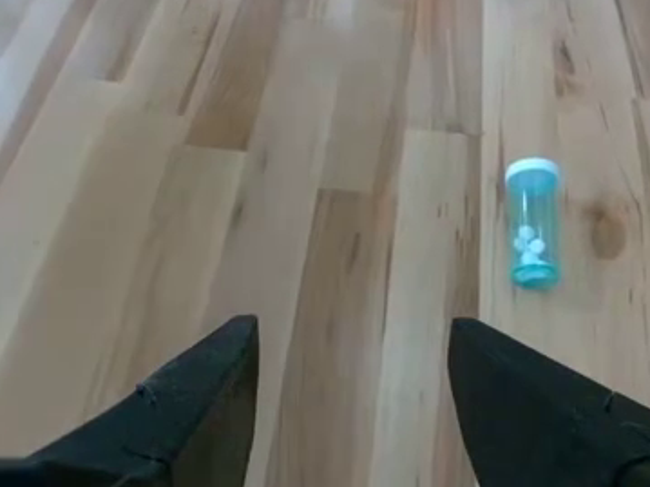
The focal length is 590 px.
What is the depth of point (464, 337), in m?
0.100
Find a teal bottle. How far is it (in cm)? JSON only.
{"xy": [531, 223], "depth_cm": 29.5}
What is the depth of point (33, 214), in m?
0.316
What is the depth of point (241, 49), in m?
0.380
